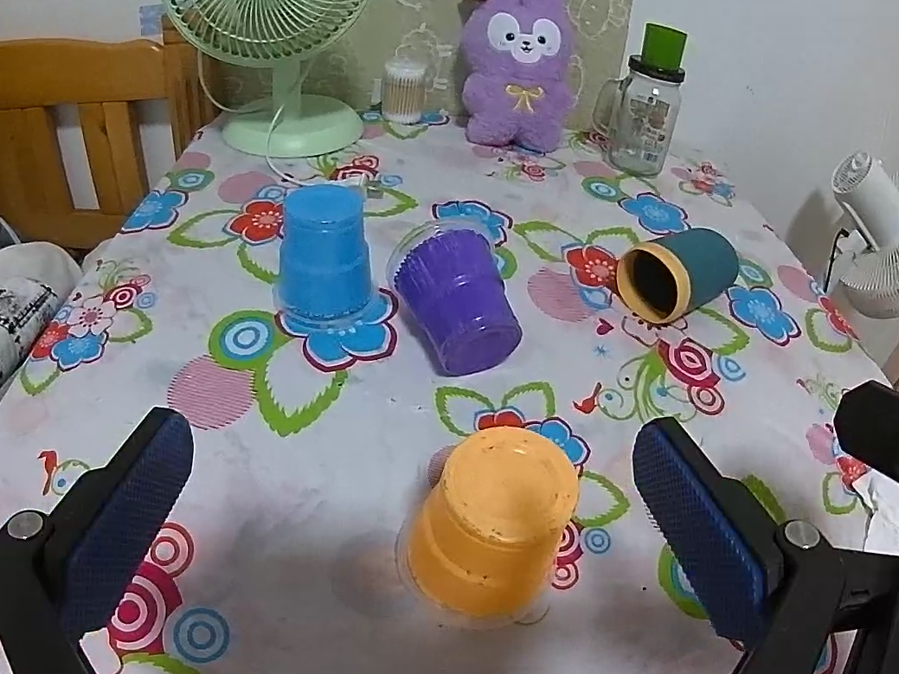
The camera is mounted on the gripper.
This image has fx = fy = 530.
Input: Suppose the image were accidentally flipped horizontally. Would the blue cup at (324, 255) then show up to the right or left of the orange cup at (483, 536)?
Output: right
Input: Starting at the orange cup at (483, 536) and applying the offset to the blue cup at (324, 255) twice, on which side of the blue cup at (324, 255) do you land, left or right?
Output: left
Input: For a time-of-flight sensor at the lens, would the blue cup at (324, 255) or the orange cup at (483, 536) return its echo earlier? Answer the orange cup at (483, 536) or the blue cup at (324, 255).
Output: the orange cup
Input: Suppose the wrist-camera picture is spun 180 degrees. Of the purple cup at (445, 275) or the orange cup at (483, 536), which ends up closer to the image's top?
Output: the orange cup
